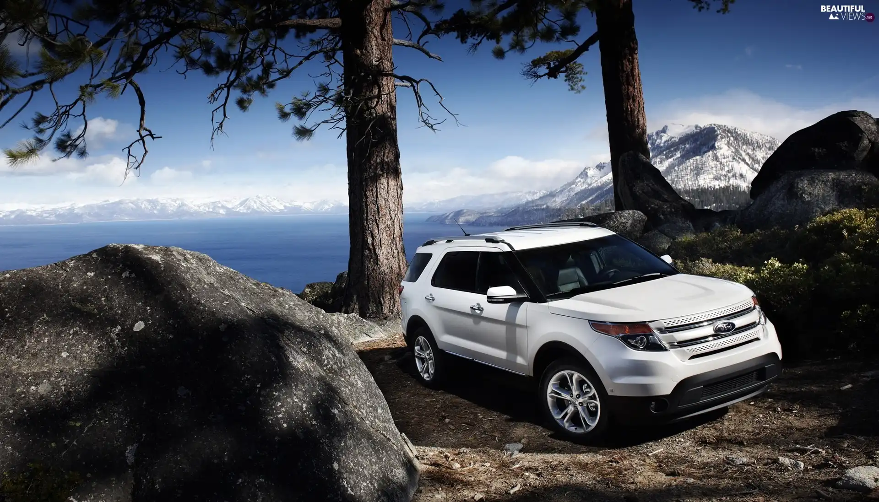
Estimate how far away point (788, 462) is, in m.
4.312
